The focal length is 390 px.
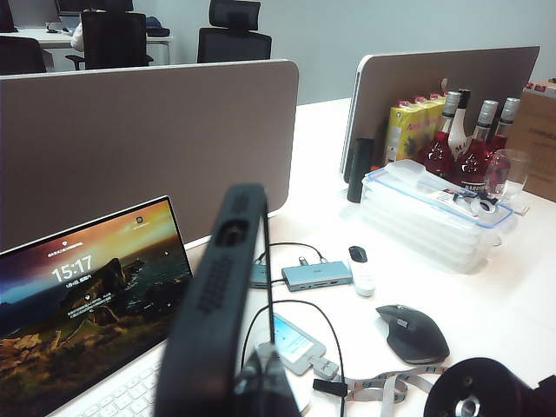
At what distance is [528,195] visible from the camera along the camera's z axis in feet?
3.736

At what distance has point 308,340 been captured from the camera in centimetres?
59.4

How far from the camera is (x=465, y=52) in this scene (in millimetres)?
1189

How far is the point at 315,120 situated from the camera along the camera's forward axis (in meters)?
1.672

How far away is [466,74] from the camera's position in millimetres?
1244

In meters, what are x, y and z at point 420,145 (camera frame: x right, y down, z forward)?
(0.356, -0.169, 1.045)

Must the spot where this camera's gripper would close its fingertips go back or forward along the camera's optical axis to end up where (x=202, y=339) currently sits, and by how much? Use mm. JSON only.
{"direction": "back", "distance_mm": 33}

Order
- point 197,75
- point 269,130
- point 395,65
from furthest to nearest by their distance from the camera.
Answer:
point 395,65
point 269,130
point 197,75

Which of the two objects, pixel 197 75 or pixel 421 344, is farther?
pixel 197 75

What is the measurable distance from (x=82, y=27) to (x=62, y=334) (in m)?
3.025

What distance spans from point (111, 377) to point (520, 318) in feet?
2.127

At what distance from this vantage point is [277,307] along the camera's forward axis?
2.148ft

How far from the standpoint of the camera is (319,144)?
139.8 centimetres

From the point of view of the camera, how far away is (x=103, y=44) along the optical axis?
2.958m

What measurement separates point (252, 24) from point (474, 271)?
212.3 cm

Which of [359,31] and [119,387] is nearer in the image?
[119,387]

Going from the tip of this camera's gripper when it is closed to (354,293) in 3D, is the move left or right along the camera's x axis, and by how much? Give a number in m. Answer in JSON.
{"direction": "right", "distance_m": 0.131}

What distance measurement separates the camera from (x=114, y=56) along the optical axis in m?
3.032

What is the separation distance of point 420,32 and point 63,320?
2.288 meters

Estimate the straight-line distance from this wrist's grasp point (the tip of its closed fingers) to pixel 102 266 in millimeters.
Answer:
465

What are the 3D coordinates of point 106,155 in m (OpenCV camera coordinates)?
(-0.262, -0.078, 0.580)

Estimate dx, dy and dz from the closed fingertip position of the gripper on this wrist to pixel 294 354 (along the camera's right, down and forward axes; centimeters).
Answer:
(2.3, 17.1, 47.2)

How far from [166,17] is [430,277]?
4.423 meters

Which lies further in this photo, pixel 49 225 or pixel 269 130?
pixel 269 130

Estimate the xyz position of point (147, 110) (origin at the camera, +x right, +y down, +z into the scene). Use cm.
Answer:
(-20.8, -14.8, 59.5)

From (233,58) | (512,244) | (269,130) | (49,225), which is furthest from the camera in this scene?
(233,58)

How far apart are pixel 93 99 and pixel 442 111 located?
775 millimetres
